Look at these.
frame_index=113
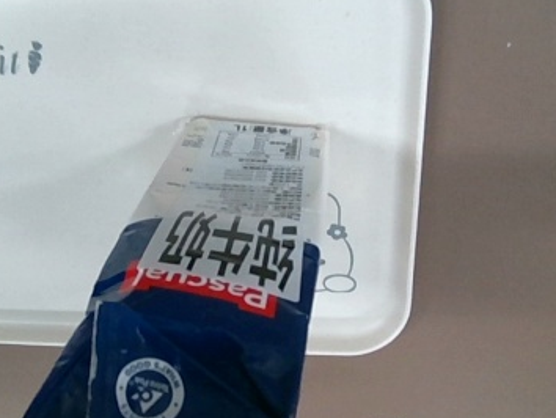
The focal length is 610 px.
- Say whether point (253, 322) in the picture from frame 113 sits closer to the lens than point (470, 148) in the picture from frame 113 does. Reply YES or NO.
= YES
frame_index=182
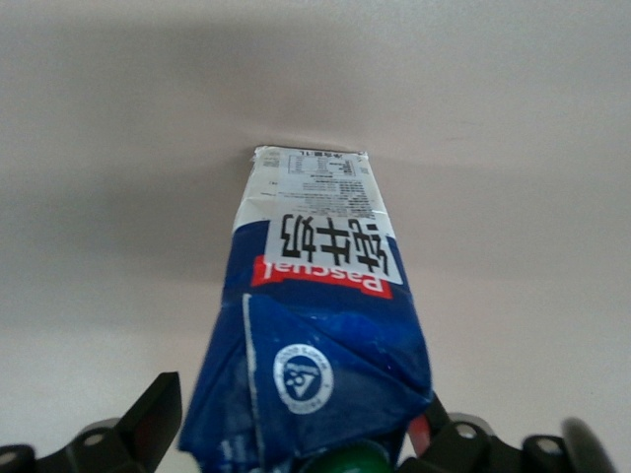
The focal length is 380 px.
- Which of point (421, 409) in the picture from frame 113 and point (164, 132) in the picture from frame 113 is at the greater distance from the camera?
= point (421, 409) in the picture from frame 113
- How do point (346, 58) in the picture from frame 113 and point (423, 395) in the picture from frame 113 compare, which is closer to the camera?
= point (346, 58) in the picture from frame 113
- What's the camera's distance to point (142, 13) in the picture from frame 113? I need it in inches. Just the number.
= 11.4
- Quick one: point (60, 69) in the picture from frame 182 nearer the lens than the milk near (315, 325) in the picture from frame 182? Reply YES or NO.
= NO
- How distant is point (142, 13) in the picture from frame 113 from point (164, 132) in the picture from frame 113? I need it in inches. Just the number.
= 2.4
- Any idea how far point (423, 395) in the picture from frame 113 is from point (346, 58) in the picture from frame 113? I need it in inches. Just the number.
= 8.4
